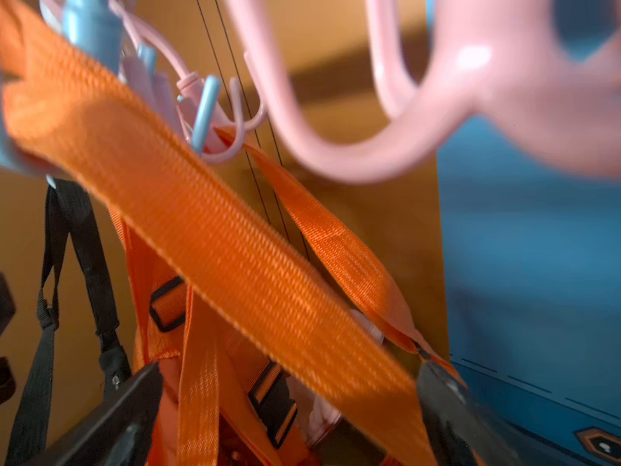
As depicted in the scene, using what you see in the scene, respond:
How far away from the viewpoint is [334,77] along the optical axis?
0.891 feet

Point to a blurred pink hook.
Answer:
[429,120]

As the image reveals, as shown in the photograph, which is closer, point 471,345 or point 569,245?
point 569,245

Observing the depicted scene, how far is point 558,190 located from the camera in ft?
0.703

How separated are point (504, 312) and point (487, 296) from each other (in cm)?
2.1

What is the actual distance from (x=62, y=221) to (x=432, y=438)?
35.4cm

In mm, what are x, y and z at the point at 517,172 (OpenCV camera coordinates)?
(166, -46, 223)

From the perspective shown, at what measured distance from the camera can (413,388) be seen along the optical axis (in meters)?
0.103

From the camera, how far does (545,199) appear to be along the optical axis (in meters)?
0.222

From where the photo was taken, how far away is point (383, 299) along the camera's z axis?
18.2cm

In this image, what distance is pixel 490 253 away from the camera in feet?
0.868

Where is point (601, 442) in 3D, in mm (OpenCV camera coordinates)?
(289, 194, 290)

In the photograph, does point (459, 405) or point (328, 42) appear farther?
point (328, 42)

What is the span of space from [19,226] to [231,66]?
1.653ft

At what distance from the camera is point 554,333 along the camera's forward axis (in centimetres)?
26.7

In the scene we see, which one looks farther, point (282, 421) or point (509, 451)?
point (282, 421)

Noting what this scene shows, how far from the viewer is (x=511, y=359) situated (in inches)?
11.99

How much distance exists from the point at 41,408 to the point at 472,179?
0.430 m
